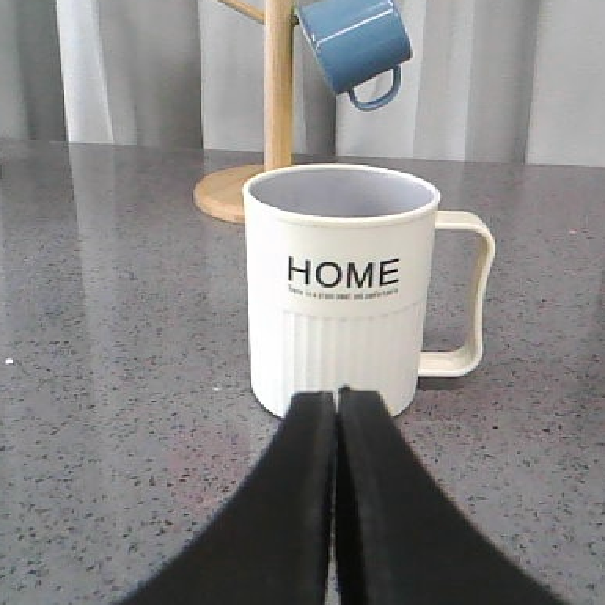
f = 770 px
* **fingertips to the cup seen at (340, 234) along approach axis:** 17.3 cm
